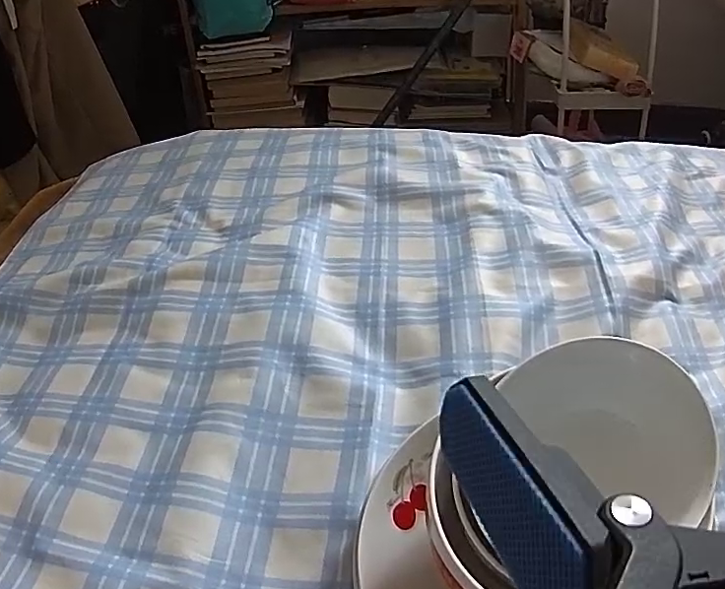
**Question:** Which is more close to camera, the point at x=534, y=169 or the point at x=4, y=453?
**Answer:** Going with the point at x=4, y=453.

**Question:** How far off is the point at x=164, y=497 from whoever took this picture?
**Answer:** It's about 0.303 m away.

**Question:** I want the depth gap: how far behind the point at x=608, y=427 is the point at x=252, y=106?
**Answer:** Roughly 0.920 m farther from the camera.

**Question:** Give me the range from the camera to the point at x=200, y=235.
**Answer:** Estimated at 0.496 m.

